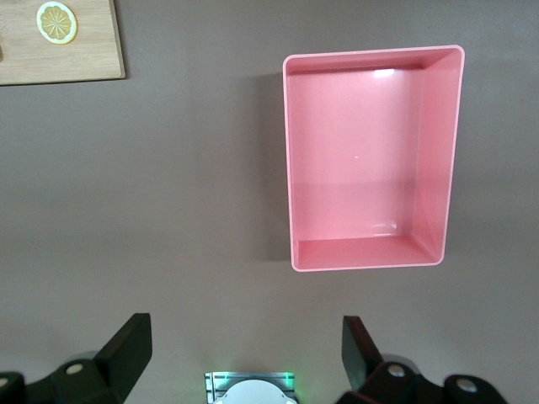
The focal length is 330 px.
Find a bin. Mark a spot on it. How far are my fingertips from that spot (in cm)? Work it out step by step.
Where the fingertips would meet: pixel (250, 321), depth: about 16.4 cm
Bin: pixel (361, 151), depth: about 56.2 cm
Forward = object depth - fingertip depth = 56.2 - 16.4 = 39.8 cm
Right of the fingertips: about 16.6 cm
Down from the fingertips: about -14.9 cm
Straight-line distance = sqrt(forward^2 + right^2 + down^2) = sqrt(39.8^2 + 16.6^2 + (-14.9)^2) = 45.6 cm
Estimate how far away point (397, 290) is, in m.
0.64
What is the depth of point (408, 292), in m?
0.64
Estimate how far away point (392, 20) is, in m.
0.51
